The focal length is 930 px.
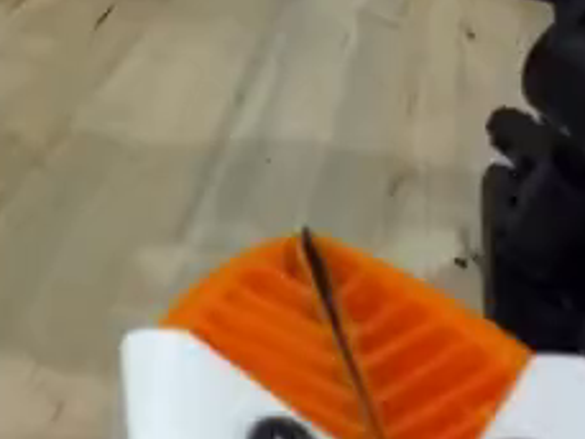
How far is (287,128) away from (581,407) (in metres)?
0.484

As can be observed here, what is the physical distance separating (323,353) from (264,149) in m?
0.447

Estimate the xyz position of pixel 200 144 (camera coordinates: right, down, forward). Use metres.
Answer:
(-0.055, -0.046, 0.565)

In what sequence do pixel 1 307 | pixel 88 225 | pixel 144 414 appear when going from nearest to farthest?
pixel 144 414
pixel 1 307
pixel 88 225

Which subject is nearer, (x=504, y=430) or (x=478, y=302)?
(x=504, y=430)

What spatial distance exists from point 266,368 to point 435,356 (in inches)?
1.00

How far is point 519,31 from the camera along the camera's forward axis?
0.881 meters

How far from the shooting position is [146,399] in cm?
12.0

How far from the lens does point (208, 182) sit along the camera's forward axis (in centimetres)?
53.1

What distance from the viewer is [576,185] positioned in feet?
1.646

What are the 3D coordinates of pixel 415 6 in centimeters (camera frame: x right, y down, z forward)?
(10.4, -18.9, 87.1)

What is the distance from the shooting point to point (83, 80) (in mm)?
590

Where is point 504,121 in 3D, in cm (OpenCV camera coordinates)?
(13.5, -6.5, 66.0)

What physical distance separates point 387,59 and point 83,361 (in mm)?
440

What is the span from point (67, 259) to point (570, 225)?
251 millimetres

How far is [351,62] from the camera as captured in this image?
0.730 meters

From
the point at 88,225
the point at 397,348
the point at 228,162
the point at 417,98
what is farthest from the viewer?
the point at 417,98

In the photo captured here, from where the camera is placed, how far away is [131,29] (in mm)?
673

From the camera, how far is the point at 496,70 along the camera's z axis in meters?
0.792

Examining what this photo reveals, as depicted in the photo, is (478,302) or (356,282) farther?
(478,302)

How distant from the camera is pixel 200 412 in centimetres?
11.9

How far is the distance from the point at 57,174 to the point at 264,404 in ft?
1.291

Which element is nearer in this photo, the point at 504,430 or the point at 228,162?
the point at 504,430
